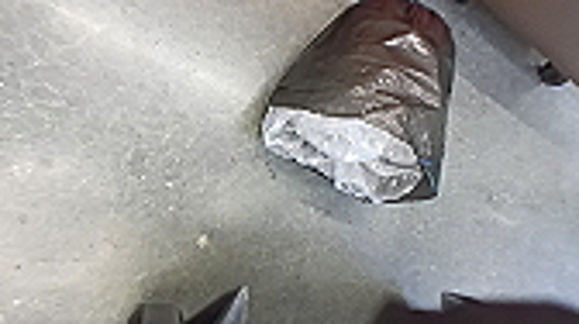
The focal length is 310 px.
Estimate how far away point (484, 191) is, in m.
0.903
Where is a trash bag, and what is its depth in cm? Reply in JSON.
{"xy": [370, 87], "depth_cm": 43.9}
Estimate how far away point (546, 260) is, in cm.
103.8
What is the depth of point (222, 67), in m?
0.574
